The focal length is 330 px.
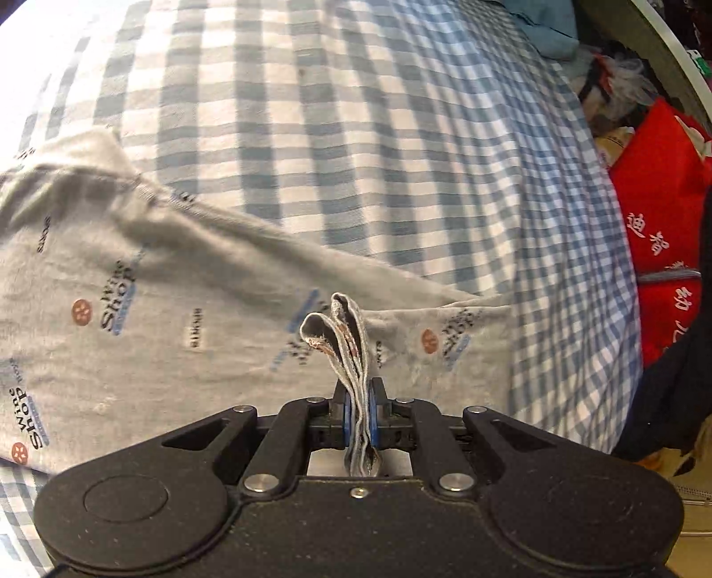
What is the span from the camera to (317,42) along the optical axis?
26.6 centimetres

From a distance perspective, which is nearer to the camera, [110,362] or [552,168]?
[110,362]

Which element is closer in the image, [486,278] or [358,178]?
[358,178]

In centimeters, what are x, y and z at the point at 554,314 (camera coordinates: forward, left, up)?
(36.5, -24.2, -0.9)

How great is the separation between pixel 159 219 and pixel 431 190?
237 millimetres

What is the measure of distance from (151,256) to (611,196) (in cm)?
73.1

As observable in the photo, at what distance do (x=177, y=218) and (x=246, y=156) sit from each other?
81 mm

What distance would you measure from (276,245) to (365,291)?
7.6cm

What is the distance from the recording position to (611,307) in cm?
46.0

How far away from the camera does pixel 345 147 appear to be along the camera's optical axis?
0.264 m

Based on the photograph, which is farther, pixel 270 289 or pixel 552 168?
pixel 552 168

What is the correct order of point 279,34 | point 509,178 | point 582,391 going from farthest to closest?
1. point 582,391
2. point 509,178
3. point 279,34

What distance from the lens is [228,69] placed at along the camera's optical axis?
22.3cm

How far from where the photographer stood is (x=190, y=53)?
208 mm

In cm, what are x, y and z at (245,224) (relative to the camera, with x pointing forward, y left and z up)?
(20.7, 7.6, 5.4)

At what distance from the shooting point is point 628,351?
0.484m

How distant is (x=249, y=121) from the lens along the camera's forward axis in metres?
0.229

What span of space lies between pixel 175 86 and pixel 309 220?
0.566ft

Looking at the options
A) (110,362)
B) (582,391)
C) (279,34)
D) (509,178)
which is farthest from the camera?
(582,391)

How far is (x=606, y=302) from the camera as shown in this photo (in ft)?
1.476

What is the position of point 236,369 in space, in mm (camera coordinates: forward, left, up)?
(206, 81, -41)

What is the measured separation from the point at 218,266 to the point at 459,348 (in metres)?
0.206

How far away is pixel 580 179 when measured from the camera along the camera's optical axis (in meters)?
0.448
